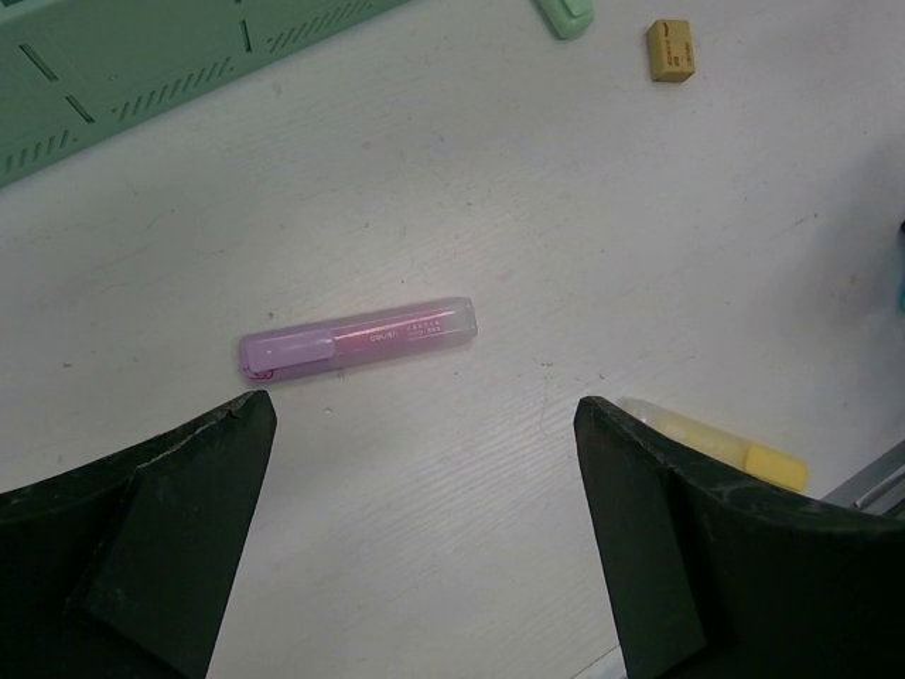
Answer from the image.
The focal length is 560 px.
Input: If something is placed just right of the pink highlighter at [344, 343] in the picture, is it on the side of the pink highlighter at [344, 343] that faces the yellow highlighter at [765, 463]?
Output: yes
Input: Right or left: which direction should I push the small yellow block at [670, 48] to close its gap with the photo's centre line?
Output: left
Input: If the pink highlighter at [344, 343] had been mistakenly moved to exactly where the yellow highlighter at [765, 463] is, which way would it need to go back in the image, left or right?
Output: left
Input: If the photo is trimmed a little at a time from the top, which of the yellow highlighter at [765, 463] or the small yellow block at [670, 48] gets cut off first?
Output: the small yellow block
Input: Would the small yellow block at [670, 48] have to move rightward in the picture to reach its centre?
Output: no
